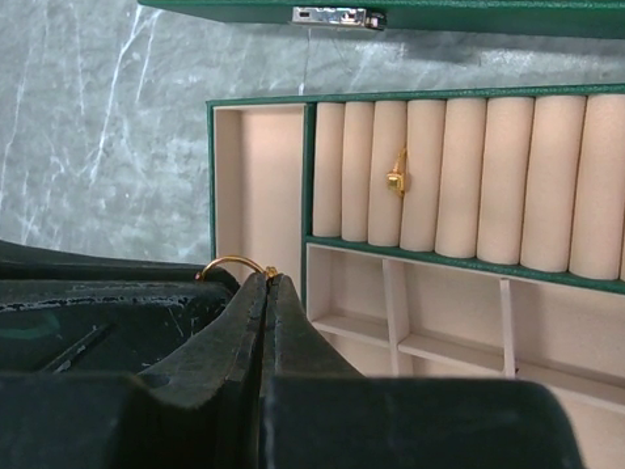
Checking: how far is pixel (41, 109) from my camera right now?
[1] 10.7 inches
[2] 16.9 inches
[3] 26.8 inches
[2]

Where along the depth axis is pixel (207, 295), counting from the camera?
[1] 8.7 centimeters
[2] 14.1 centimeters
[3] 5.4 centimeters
[2]

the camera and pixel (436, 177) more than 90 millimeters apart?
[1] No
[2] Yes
[2]

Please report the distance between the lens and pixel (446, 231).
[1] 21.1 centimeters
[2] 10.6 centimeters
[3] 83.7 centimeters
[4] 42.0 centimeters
[1]

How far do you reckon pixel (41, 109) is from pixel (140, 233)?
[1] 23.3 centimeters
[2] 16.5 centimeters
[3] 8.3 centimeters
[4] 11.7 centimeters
[2]

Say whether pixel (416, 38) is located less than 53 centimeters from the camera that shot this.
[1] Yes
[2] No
[1]

